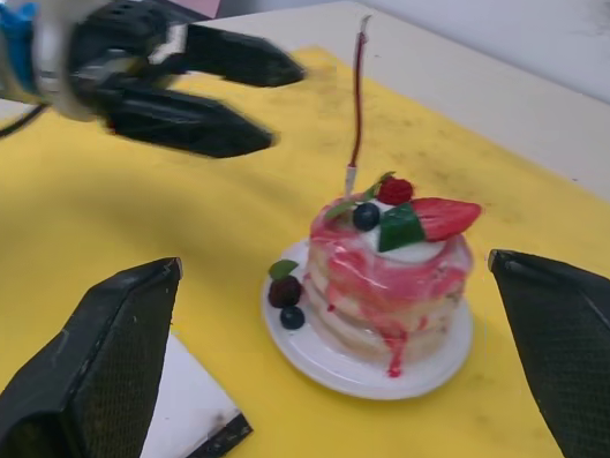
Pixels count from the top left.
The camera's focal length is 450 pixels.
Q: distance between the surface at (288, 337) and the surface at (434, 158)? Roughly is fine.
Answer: about 0.25 m
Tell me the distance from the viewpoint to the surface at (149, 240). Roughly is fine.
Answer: about 0.30 m
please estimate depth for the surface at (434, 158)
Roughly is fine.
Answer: about 0.41 m
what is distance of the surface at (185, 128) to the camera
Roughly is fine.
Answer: about 0.20 m
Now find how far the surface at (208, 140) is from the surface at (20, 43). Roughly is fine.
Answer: about 0.11 m
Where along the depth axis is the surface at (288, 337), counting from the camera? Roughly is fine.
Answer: about 0.24 m
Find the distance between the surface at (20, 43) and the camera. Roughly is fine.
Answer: about 0.21 m
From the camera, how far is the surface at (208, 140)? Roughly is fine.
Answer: about 0.20 m
